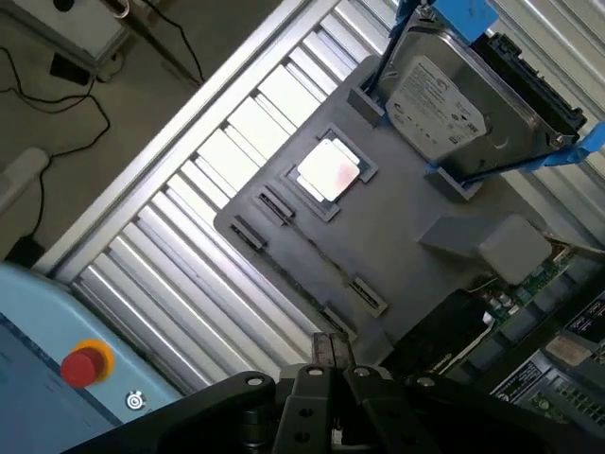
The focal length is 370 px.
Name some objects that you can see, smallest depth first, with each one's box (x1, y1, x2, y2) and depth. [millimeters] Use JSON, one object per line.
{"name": "black plastic part", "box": [472, 33, 587, 140], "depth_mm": 174}
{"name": "green circuit board", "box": [433, 245, 576, 374], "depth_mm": 260}
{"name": "black plastic part", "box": [382, 289, 487, 377], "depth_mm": 268}
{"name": "blue control box", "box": [0, 263, 182, 454], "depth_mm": 308}
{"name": "black plastic part", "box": [49, 53, 91, 86], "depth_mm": 1242}
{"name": "black plastic part", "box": [5, 236, 45, 269], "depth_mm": 1279}

